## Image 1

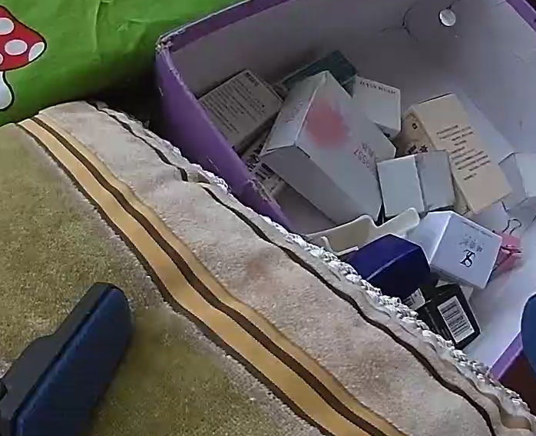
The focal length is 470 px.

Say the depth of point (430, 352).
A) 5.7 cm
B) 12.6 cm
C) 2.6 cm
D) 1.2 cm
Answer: B
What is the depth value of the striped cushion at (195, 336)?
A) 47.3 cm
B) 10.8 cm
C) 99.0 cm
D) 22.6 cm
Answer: B
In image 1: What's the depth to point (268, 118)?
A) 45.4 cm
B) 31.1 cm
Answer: B
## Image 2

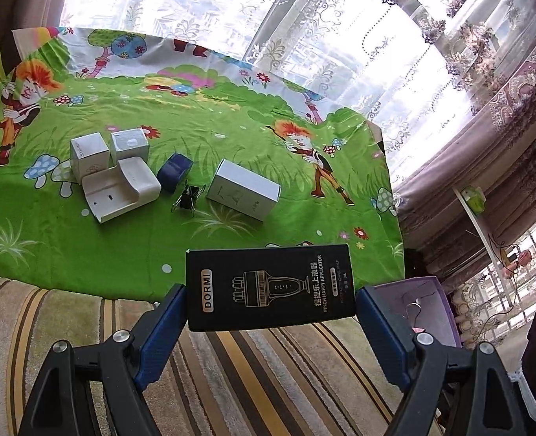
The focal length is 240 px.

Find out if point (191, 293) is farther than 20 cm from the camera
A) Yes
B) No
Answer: B
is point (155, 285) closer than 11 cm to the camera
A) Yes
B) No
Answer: B
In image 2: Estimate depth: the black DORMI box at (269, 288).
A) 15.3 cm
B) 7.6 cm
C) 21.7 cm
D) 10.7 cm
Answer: D
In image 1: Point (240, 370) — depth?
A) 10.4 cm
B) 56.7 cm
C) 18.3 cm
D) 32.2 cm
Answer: A
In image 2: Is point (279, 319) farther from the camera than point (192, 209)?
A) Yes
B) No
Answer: B
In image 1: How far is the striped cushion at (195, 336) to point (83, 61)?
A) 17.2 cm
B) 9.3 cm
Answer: A
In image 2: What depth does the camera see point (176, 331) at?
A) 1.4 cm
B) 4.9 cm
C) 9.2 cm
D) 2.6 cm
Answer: C
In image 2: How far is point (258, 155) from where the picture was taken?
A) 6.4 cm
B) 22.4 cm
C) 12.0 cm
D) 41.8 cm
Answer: D
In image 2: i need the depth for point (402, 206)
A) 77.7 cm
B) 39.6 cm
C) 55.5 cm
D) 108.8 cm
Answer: D
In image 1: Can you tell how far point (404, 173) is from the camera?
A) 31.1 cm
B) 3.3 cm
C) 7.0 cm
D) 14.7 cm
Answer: A
